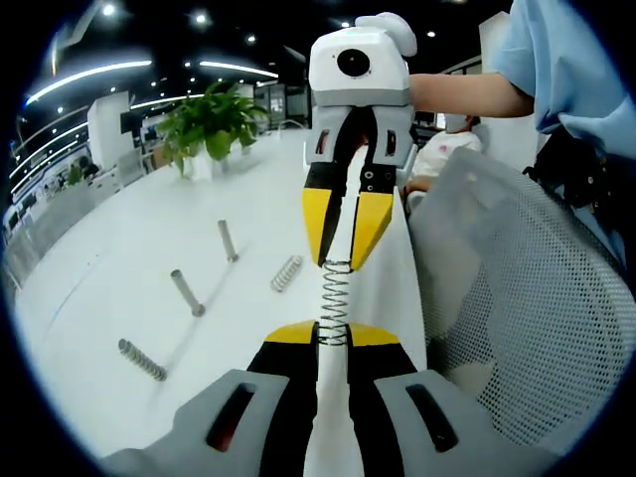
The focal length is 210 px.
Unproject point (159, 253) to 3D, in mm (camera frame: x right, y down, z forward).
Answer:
(-281, 37, 270)

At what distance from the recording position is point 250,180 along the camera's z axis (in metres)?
0.54

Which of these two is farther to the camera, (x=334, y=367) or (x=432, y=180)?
(x=432, y=180)

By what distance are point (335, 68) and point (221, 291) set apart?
0.25 meters

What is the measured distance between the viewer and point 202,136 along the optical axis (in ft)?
1.54

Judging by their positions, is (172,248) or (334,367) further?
(172,248)

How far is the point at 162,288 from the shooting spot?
21.0cm

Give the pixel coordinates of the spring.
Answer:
(335, 298)

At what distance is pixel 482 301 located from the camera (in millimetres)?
159

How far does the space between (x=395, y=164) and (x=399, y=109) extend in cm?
5.4

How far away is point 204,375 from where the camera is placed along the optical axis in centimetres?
13.0

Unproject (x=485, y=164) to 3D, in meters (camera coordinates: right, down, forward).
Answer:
(0.207, -0.088, 0.206)

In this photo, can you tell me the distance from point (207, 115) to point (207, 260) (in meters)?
0.44

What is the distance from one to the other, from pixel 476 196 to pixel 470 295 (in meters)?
0.12

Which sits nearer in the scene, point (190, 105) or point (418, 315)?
point (418, 315)

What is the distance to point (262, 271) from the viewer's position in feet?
0.81

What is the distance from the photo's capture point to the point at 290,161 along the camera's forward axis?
0.69m

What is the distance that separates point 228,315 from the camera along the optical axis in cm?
19.0
